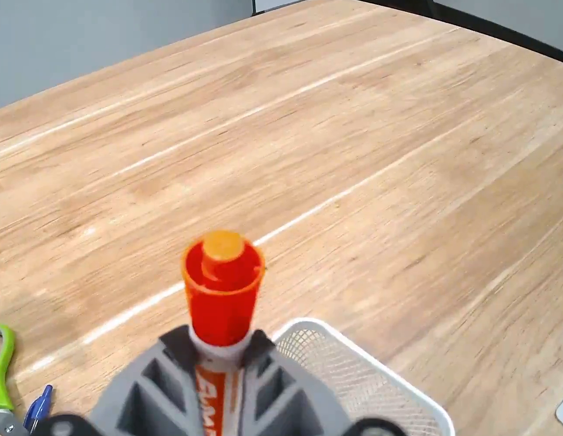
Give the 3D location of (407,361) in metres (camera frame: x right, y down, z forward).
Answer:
(0.098, 0.109, 0.325)

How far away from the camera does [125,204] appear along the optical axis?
17.77 inches

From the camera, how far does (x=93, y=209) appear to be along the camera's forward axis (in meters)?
0.45

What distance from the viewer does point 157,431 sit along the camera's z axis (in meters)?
0.08

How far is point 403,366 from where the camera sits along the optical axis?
12.71 inches

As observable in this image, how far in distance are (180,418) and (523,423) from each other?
0.31 metres

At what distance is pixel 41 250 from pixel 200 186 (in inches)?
7.27

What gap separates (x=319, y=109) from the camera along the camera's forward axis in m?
0.58

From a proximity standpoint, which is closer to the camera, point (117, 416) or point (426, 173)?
point (117, 416)

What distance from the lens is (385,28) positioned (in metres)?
0.79

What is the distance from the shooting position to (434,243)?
412 mm

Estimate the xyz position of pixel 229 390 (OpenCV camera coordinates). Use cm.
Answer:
(-1.3, 4.7, 11.3)

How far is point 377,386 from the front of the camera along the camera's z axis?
21.1 cm

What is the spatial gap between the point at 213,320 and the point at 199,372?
1.00 inches

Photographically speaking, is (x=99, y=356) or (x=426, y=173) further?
(x=426, y=173)

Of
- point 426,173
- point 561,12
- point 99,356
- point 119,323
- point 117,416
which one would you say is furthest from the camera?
point 561,12

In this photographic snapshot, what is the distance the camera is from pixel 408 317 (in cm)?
35.3

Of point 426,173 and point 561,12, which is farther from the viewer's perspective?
point 561,12

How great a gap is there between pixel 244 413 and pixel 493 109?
61.1cm

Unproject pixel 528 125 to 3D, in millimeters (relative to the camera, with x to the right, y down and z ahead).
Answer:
(323, -120, 556)

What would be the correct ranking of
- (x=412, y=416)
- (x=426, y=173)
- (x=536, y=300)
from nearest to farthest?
(x=412, y=416) → (x=536, y=300) → (x=426, y=173)

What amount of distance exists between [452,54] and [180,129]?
468 mm

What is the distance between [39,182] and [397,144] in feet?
1.44
